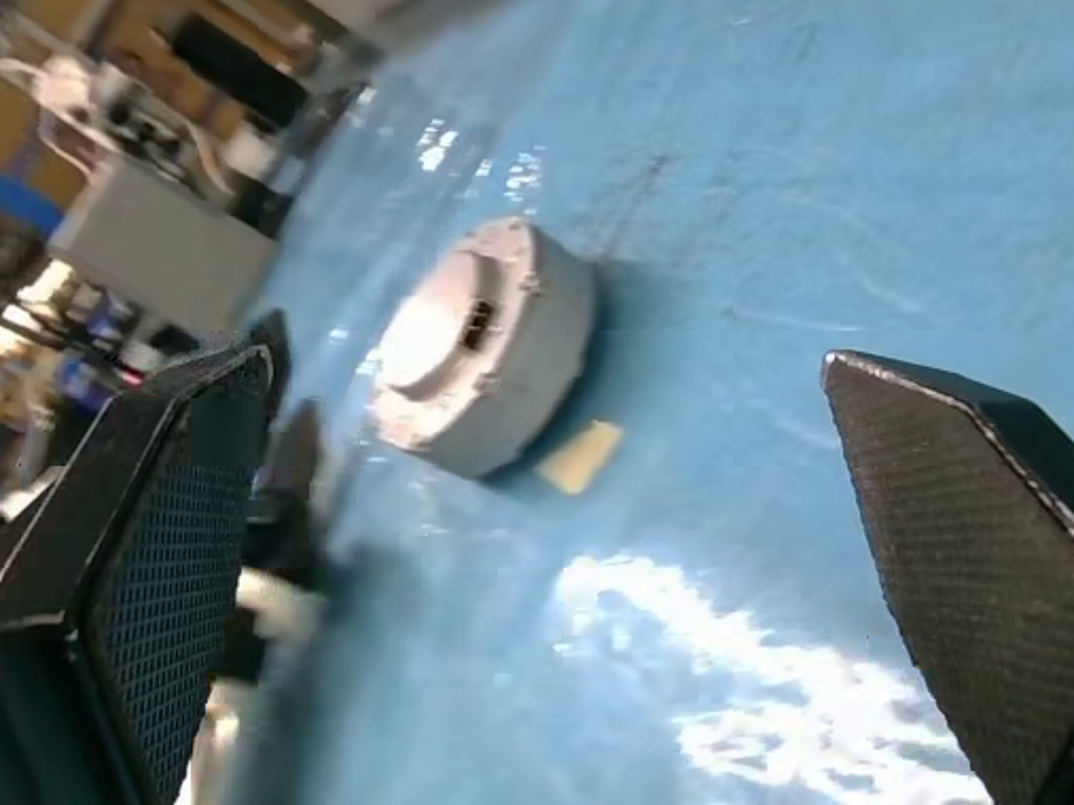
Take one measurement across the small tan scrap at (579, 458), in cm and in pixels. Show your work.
Physical size ≈ 2.8 cm
Edge pixels: (554, 484), (614, 424)
Size in the image = √((614 − 554)² + (484 − 424)²) = 85 px
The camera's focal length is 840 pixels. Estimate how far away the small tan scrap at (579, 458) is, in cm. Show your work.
Depth = focal length × physical size / size in the image = 840 × 2.8 / 85 = 27.7 cm
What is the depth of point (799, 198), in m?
0.239
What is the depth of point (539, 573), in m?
0.245
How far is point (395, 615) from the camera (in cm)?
30.0
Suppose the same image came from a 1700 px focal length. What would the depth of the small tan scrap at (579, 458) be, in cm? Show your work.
Depth = focal length × physical size / size in the image = 1700 × 2.8 / 85 = 56.0 cm
